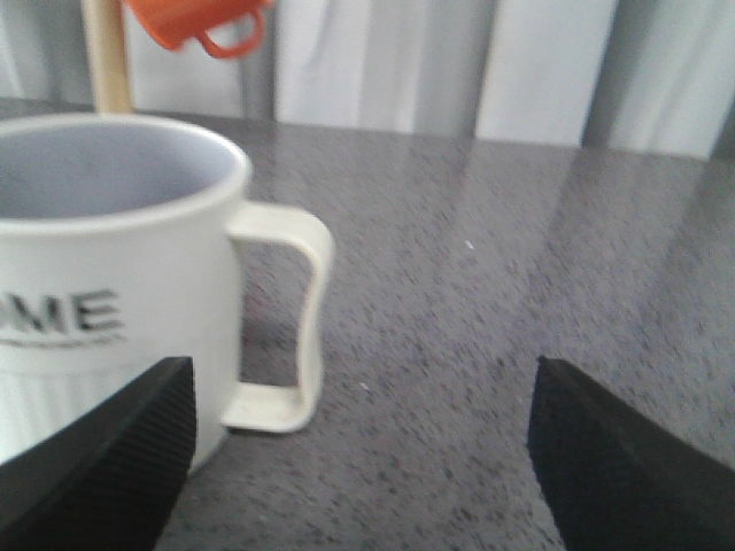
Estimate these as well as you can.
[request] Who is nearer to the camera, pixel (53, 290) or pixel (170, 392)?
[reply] Pixel (170, 392).
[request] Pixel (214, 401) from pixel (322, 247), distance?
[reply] 61 millimeters.
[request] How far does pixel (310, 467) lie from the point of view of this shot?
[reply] 189 millimeters.
